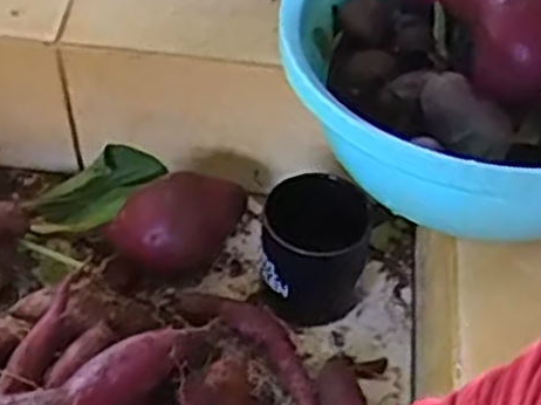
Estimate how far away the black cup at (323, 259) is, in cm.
66.2
